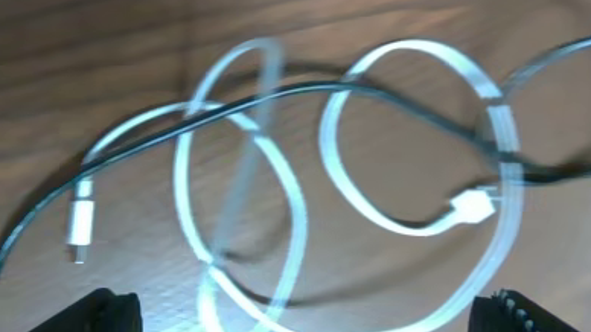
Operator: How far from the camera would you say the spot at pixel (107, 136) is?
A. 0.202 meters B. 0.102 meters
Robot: A.
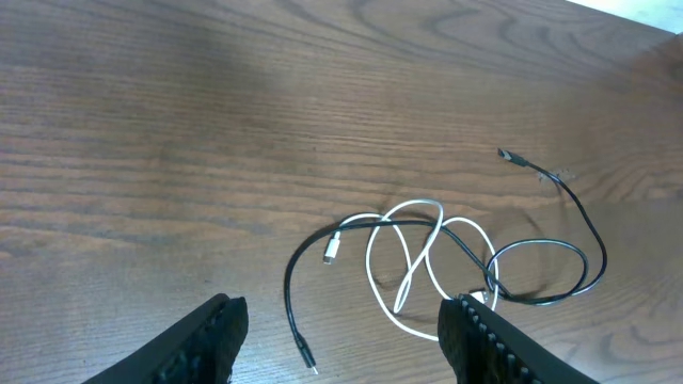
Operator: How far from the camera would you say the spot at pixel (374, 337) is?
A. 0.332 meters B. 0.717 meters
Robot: A.
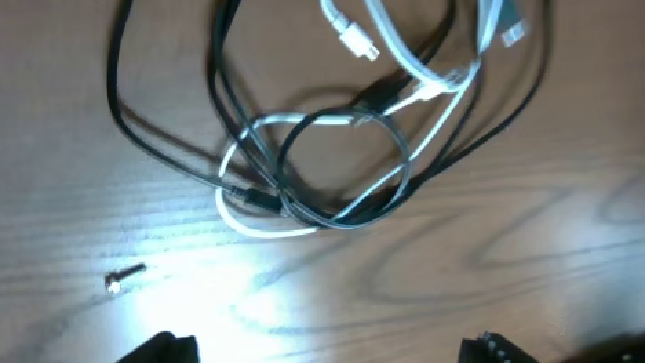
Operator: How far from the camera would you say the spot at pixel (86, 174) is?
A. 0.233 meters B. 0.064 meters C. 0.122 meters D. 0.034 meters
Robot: A.
